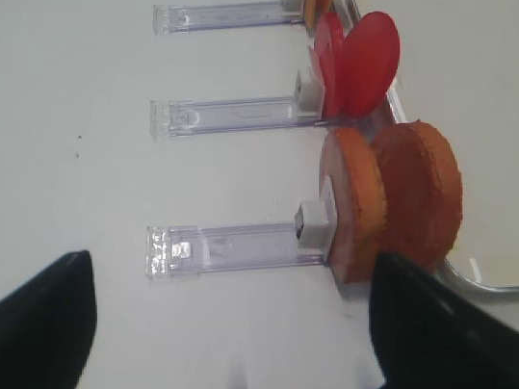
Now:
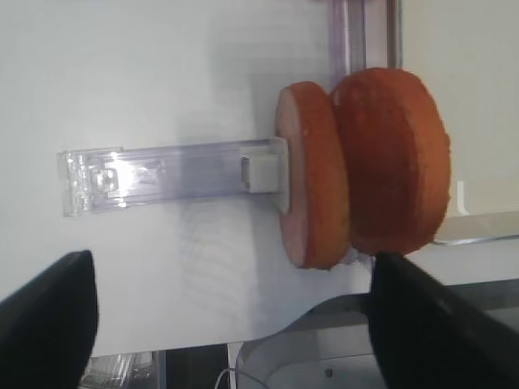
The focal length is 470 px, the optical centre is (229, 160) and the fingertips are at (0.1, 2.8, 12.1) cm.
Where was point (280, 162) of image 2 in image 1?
[327, 202]
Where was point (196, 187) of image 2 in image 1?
[258, 258]
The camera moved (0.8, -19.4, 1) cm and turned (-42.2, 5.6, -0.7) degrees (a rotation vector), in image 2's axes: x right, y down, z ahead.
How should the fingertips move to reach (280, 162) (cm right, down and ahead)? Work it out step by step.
Same point in image 1: (327, 202)
Lens distortion: small
Corrected for the turn = (327, 202) rotated by (42.2, -5.6, 0.7) degrees = (297, -191)
Parallax in y = -191 − 162 = -353 px
Pixels from centre = -191 − 160 = -351 px
Depth = (focal length × move down − pixels from centre × move ahead) ÷ parallax = (470 × (-19.4) − (-351) × 1) ÷ (-353) = (-9118 − (-351)) ÷ (-353) = -8767 ÷ (-353) = 24.8 cm
Right of the camera = (x − centre x) × depth ÷ focal length = (280 − 229) × 24.8 ÷ 470 = 2.7 cm
Down from the camera = (y − centre y) × depth ÷ focal length = (162 − 160) × 24.8 ÷ 470 = 0.1 cm
From the fingertips = (right, down, depth) − fingertips = (2.7, 0.1, 24.8) − (0.1, 2.8, 12.1) = (2.6, -2.7, 12.7) cm
Between the fingers? no
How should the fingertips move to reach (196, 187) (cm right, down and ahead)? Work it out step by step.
Same point in image 1: (258, 258)
Lens distortion: small
Corrected for the turn = (258, 258) rotated by (42.2, -5.6, 0.7) degrees = (212, -116)
Parallax in y = -116 − 187 = -303 px
Pixels from centre = -116 − 160 = -276 px
Depth = (focal length × move down − pixels from centre × move ahead) ÷ parallax = (470 × (-19.4) − (-276) × 1) ÷ (-303) = (-9118 − (-276)) ÷ (-303) = -8842 ÷ (-303) = 29.2 cm
Right of the camera = (x − centre x) × depth ÷ focal length = (196 − 229) × 29.2 ÷ 470 = -2.1 cm
Down from the camera = (y − centre y) × depth ÷ focal length = (187 − 160) × 29.2 ÷ 470 = 1.7 cm
From the fingertips = (right, down, depth) − fingertips = (-2.1, 1.7, 29.2) − (0.1, 2.8, 12.1) = (-2.2, -1.1, 17.1) cm
Between the fingers? no
